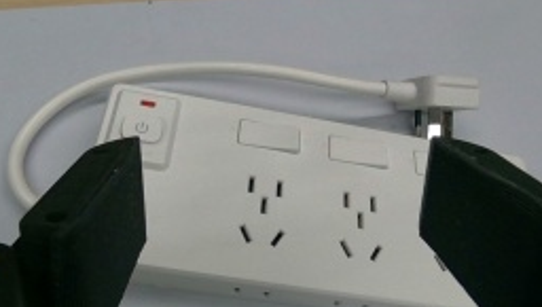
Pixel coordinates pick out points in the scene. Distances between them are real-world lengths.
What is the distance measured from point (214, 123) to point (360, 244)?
8.6 centimetres

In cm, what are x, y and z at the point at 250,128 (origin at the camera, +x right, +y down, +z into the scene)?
(-1.0, -1.2, 21.7)

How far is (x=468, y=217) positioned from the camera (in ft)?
0.301

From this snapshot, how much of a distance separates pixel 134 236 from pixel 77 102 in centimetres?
16.3

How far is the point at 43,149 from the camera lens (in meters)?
0.217

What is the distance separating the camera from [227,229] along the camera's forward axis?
0.191m

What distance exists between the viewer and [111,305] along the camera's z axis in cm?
8.1

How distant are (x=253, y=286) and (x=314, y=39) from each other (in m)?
0.166

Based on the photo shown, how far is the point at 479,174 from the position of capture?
8.8 centimetres

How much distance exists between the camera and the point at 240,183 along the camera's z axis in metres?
0.203

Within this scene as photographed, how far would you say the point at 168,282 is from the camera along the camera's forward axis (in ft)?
0.618

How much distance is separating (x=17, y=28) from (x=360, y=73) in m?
0.198

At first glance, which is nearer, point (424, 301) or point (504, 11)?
point (424, 301)

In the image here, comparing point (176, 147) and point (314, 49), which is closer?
point (176, 147)

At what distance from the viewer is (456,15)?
1.079ft

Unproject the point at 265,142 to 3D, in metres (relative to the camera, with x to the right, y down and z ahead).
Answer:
(-0.003, -0.005, 0.215)

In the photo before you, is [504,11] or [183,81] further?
[504,11]
